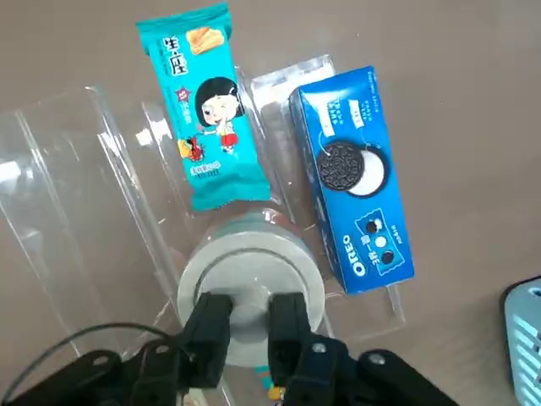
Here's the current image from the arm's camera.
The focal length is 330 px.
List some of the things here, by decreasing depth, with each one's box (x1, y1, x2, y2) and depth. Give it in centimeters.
clear plastic tray: [0, 57, 404, 406]; 32.3 cm
blue Oreo box: [290, 67, 414, 294]; 24.9 cm
teal snack packet: [137, 3, 270, 211]; 19.5 cm

